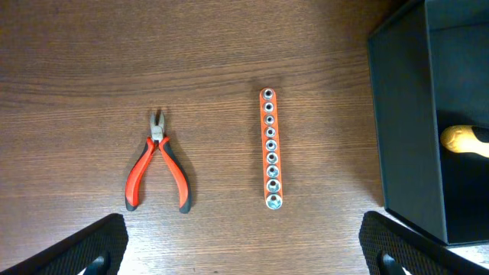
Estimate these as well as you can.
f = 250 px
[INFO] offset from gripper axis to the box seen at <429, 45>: right 13.1 cm, up 5.5 cm
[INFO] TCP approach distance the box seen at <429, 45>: 11.5 cm
